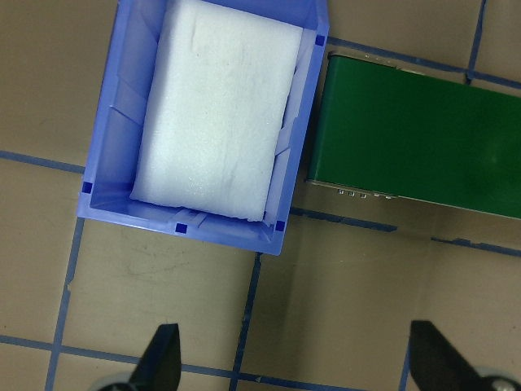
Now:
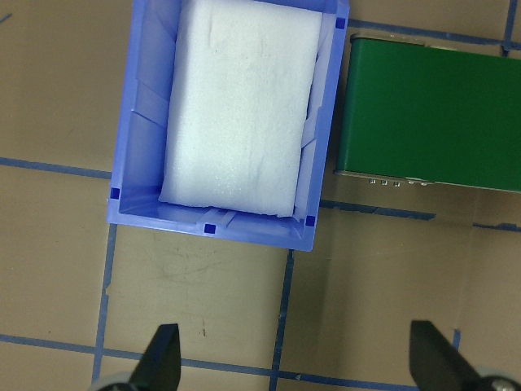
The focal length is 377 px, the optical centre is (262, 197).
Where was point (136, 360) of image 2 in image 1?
[95, 358]
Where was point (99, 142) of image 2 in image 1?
[72, 135]
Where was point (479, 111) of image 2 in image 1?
[442, 133]
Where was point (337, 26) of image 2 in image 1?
[316, 42]
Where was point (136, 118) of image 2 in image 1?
[114, 114]
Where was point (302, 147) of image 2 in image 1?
[276, 155]
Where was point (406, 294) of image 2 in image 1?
[366, 302]
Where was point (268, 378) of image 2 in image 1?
[228, 380]
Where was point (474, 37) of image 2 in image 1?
[441, 64]
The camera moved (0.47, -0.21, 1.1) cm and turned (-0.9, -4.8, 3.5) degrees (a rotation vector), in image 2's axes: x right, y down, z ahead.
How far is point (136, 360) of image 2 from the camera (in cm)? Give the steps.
Same point in image 1: (95, 358)
Lens distortion: small
With the camera's turn undone = (95, 358) rotated by (0.9, 4.8, -3.5) degrees = (142, 355)
Disparity in x = 142 − 136 = 6 px, too small to triangulate
Depth ≈ 51.1 cm
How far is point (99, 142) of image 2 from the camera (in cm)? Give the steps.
Same point in image 1: (72, 135)
Lens distortion: small
With the camera's turn undone = (72, 135) rotated by (0.9, 4.8, -3.5) degrees = (106, 142)
Disparity in x = 106 − 99 = 7 px, too small to triangulate
Depth ≈ 49.6 cm
